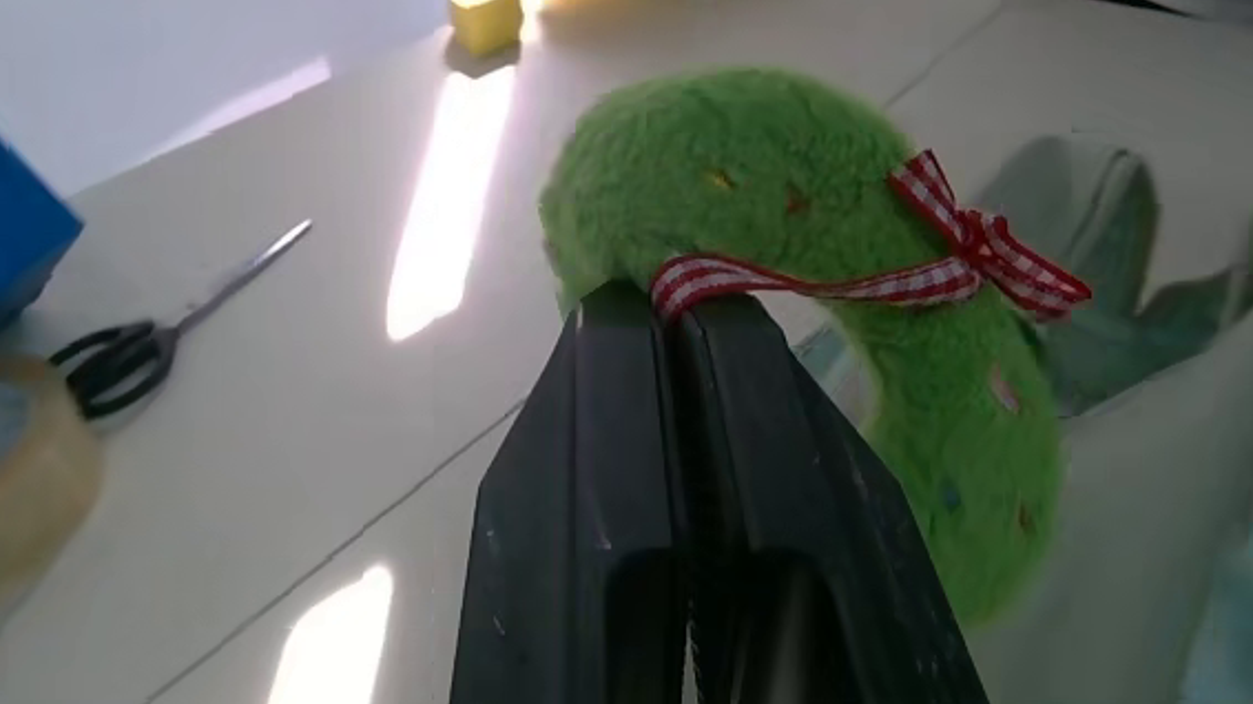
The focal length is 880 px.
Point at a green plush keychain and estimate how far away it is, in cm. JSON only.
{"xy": [696, 189], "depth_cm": 10.5}
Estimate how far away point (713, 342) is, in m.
0.08
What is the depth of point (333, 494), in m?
0.37
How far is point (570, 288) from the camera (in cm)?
10.5
